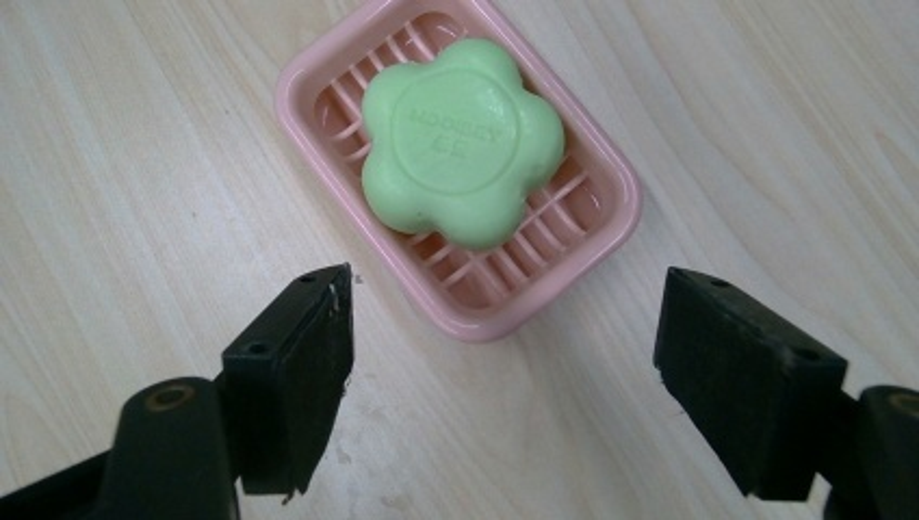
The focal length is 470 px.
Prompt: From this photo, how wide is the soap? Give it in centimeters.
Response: ~6.0 cm

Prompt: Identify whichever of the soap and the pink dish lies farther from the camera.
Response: The pink dish

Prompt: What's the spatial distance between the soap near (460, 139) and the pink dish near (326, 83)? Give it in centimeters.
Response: ~6.5 cm

